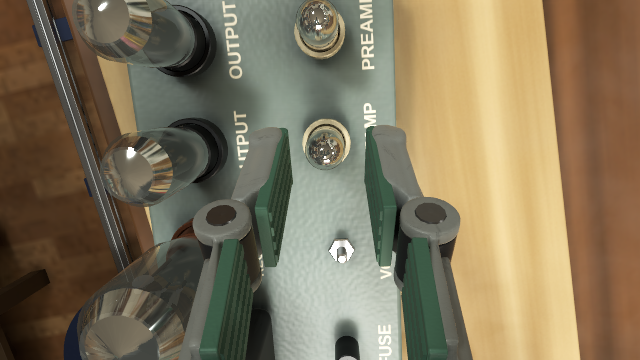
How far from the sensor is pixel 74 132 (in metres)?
1.148

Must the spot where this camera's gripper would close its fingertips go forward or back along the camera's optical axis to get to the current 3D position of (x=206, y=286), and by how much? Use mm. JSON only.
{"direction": "back", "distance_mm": 49}

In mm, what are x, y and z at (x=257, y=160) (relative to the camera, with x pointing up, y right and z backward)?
(6, -19, -124)

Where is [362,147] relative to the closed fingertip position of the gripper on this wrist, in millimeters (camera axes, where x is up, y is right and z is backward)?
(18, 22, -91)

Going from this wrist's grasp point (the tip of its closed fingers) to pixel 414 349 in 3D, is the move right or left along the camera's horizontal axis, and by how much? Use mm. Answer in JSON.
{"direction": "right", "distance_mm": 18}

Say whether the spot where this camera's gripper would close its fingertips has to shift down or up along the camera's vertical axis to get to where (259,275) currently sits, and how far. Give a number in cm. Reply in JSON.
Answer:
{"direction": "down", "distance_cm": 2.8}

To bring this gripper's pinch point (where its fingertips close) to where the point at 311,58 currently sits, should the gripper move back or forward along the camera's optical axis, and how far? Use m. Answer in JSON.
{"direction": "forward", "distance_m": 0.083}

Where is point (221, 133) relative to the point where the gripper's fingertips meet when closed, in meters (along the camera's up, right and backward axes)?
(0.026, -0.058, -0.089)

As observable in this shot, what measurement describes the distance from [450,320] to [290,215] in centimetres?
16.5

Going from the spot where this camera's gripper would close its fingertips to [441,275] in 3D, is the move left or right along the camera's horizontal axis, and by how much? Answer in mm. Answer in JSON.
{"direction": "right", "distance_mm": 24}

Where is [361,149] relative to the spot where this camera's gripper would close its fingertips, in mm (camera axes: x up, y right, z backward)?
(17, 21, -92)

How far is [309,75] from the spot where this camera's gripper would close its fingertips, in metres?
0.102

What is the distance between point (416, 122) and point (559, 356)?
0.679 feet

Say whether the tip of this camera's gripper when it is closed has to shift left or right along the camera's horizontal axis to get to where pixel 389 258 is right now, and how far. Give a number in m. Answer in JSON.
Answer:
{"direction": "right", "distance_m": 0.018}

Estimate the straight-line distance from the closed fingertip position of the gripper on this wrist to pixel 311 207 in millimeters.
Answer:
101

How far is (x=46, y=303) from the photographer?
51.45 inches

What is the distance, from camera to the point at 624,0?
25.9cm

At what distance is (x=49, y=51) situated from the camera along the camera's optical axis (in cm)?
110.5

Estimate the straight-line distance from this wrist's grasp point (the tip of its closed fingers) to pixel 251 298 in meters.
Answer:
0.048

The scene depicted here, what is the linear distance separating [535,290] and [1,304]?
4.419ft
